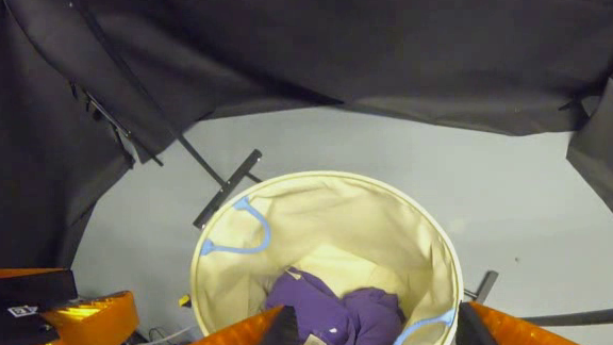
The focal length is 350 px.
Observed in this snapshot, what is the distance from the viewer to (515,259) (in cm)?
71.6

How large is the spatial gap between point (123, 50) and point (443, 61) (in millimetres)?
858

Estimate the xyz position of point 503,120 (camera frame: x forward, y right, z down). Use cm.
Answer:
(84.5, 55.8, -16.8)

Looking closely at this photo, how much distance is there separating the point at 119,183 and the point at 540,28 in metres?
1.47

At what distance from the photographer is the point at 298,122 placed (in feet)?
3.40

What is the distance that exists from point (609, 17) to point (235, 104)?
1.07m

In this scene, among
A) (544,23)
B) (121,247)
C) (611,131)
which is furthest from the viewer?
(121,247)

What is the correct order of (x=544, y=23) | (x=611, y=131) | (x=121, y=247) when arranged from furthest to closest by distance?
(x=121, y=247)
(x=611, y=131)
(x=544, y=23)

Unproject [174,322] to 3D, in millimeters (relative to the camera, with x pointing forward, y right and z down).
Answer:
(903, -427, 511)

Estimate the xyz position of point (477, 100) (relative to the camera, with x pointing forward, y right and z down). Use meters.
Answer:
(0.832, 0.463, -0.226)

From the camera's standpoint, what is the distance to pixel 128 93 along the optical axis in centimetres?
97.2

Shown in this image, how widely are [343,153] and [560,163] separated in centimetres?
63.6

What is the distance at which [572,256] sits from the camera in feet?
2.20

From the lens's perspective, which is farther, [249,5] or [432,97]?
[432,97]

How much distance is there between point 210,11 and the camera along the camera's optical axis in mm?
682

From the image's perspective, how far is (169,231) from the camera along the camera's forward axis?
3.411ft

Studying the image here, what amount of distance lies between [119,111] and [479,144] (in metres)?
1.17

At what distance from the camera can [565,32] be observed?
568 mm

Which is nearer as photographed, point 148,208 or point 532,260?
point 532,260

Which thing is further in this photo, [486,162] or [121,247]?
[121,247]

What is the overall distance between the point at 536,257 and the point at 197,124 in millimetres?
1164

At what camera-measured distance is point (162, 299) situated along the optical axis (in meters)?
0.95

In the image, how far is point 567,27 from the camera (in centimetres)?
55.2
